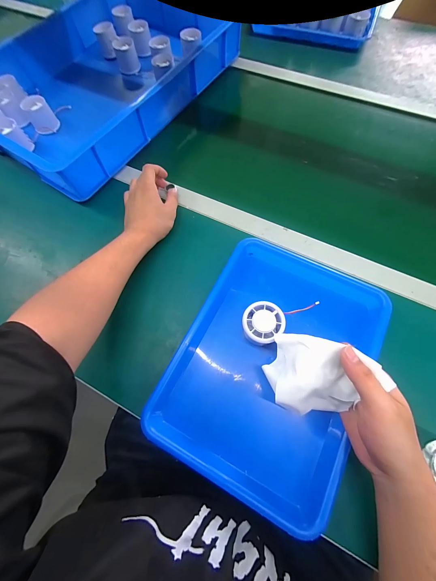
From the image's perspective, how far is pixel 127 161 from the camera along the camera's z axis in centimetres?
50.7

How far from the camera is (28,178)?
0.500 metres

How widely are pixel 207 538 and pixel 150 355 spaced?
0.220 m

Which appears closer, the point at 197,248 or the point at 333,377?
the point at 333,377

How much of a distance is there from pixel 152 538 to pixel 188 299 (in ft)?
0.938

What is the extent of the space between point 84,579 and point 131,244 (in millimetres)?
335

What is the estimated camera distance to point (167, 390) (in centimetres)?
33.8

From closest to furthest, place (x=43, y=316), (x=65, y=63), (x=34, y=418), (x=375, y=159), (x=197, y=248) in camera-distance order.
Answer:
(x=34, y=418) < (x=43, y=316) < (x=197, y=248) < (x=375, y=159) < (x=65, y=63)

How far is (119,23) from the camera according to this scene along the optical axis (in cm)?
63.5

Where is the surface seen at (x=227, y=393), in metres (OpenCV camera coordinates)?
(0.014, 0.152, 0.358)

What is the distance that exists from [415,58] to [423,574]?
97.1 centimetres

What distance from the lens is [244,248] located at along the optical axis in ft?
1.327

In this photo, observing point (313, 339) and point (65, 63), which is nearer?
point (313, 339)

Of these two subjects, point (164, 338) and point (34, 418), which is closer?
point (34, 418)

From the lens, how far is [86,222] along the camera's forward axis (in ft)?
1.543

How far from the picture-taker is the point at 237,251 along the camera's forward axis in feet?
1.311

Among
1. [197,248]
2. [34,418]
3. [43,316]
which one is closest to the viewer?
[34,418]

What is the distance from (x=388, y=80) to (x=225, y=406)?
826 mm

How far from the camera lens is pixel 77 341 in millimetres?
289

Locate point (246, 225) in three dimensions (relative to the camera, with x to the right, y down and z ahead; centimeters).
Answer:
(5.2, -12.0, 44.8)

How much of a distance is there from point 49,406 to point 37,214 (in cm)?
41.0

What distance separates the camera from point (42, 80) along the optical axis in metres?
0.602

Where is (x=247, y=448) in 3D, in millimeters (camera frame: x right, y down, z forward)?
(40, 215, 329)
